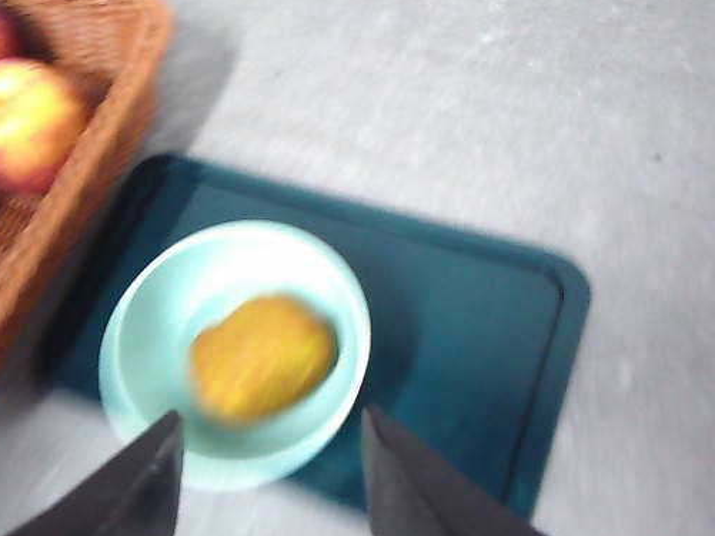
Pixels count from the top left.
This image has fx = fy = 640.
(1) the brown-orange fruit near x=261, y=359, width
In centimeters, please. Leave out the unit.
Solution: 5.2
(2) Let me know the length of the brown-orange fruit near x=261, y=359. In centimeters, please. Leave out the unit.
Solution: 7.3
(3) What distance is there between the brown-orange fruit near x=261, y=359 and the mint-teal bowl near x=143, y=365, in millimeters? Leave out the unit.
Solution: 60
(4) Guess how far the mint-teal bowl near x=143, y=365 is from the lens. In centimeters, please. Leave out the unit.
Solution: 31.0
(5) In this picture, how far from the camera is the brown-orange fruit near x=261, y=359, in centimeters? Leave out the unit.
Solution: 29.5
